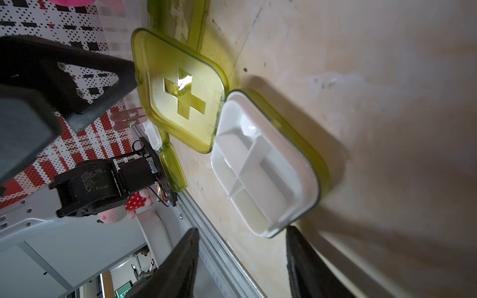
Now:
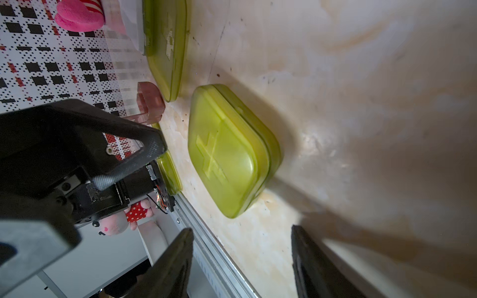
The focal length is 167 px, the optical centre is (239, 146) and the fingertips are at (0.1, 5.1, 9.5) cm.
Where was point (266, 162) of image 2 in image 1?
[316, 193]
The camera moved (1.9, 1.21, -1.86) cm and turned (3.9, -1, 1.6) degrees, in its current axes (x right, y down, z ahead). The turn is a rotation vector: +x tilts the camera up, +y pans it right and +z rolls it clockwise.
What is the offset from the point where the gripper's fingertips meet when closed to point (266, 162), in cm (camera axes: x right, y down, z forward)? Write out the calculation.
In image 1: (316, 193)
Lens distortion: small
With the camera's turn undone = (316, 193) rotated by (-3.9, 1, -1.6) degrees = (323, 204)
Shift in x = 323 - 266 = 57 px
Pixels from centre = 323 - 239 = 84 px
Depth = (focal length * move right - pixels from centre * move ahead) / shift = (167 * 1.9 - 84 * (-1.86)) / 57 = (317.3 - (-156.24)) / 57 = 473.54 / 57 = 8.3 cm
Right of the camera = (x - centre x) * depth / focal length = (266 - 239) * 8.3 / 167 = 1.3 cm
Down from the camera = (y - centre y) * depth / focal length = (162 - 146) * 8.3 / 167 = 0.8 cm
Offset = (right, down, depth) - fingertips = (1.3, 0.8, 8.3) - (0.1, 5.1, 9.5) = (1.2, -4.3, -1.2) cm
Would closing now pinch that exact spot? no
